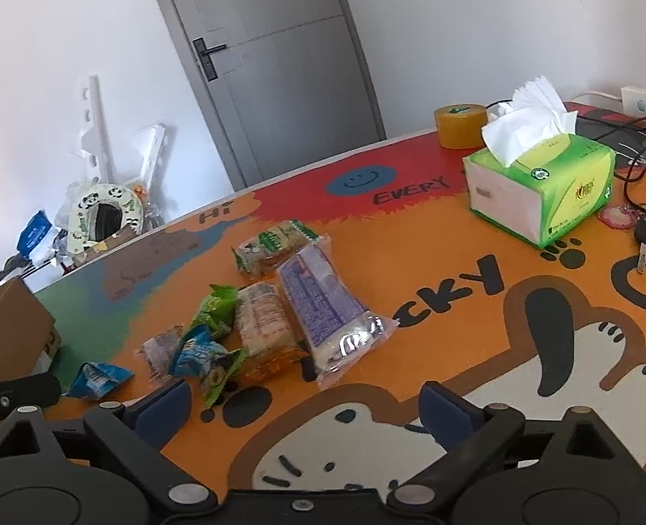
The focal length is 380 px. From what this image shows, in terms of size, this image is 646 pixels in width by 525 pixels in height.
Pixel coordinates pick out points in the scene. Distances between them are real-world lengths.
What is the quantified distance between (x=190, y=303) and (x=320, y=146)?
5.903 feet

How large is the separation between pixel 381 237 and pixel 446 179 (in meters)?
0.142

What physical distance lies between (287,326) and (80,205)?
1.655 meters

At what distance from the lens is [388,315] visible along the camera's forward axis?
0.937 ft

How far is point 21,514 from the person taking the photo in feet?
0.117

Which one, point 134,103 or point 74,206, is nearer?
point 74,206

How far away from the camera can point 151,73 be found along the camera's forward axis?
162.5 cm

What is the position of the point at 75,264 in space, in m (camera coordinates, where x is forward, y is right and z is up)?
(1.670, -1.247, 0.009)

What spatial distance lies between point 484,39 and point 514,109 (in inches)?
32.08

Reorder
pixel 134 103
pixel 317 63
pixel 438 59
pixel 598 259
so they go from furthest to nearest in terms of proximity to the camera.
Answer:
pixel 317 63
pixel 134 103
pixel 438 59
pixel 598 259

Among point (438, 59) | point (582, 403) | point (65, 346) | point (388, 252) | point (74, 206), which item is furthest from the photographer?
point (74, 206)

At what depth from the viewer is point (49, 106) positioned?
152.5 centimetres

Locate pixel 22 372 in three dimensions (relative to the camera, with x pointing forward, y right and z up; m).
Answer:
(0.291, -0.302, -0.105)

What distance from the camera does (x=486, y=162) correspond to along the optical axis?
31.4 centimetres

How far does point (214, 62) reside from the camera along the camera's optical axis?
66.40 inches

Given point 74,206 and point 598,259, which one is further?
point 74,206

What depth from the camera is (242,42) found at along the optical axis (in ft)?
5.495

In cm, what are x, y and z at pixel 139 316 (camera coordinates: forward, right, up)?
(38.9, -20.2, -5.7)

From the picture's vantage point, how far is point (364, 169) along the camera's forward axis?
541 mm

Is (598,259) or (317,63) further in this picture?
(317,63)

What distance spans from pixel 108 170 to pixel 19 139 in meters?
0.607

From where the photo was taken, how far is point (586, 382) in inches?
7.29

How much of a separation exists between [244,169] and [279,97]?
0.431 m
